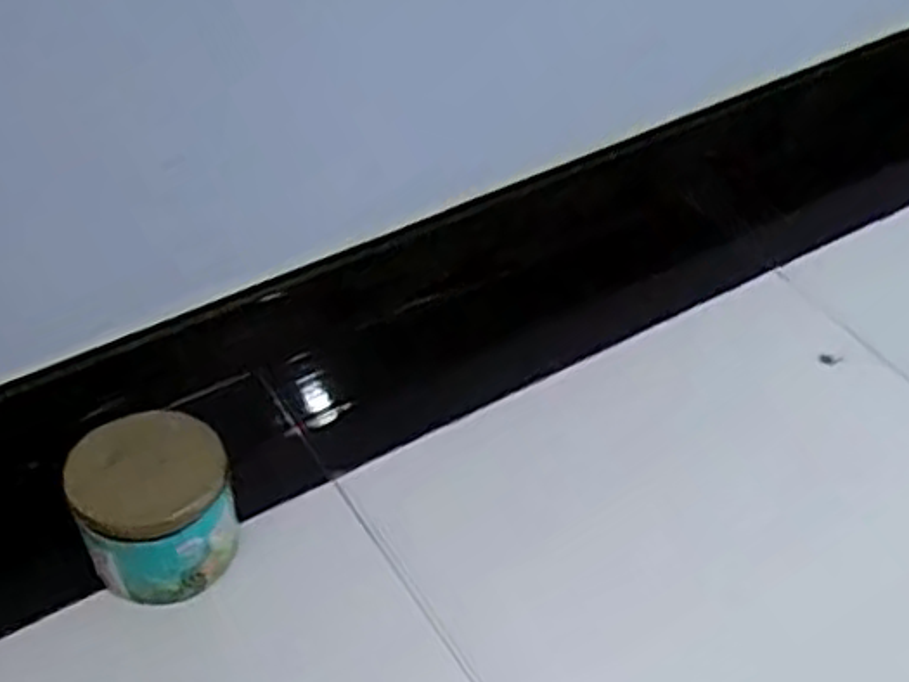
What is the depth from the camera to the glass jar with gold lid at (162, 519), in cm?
87.5
